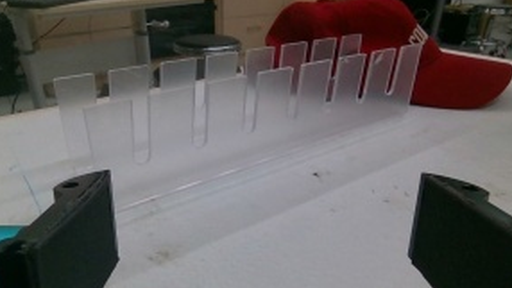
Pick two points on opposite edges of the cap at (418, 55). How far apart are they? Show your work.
Real size ~ 23.9 cm
Endpoints: (292, 5), (503, 90)
Size in pixels = sqrt((503 - 292)**2 + (90 - 5)**2) = 227 px
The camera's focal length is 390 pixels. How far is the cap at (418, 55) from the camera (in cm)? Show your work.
Distance = focal length * real size / size in pixels = 390 * 23.9 / 227 = 41.1 cm
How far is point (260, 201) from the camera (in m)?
0.247
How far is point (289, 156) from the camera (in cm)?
29.8
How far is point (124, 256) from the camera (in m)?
0.202
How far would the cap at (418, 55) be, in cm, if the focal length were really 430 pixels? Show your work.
Distance = focal length * real size / size in pixels = 430 * 23.9 / 227 = 45.3 cm
